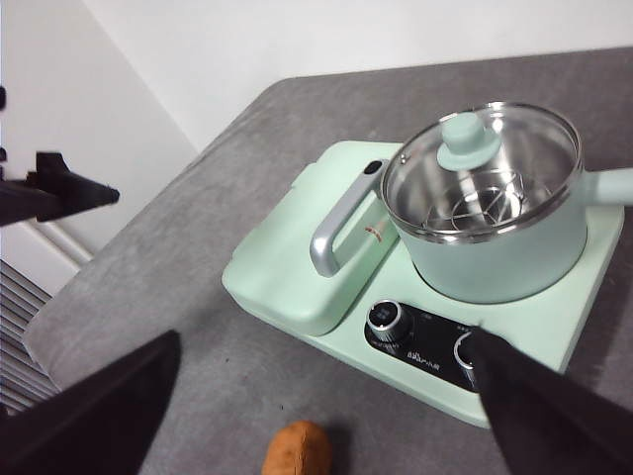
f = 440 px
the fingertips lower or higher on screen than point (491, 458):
higher
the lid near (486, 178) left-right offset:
13.1 cm right
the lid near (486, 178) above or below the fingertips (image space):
above
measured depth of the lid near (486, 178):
36.3 cm
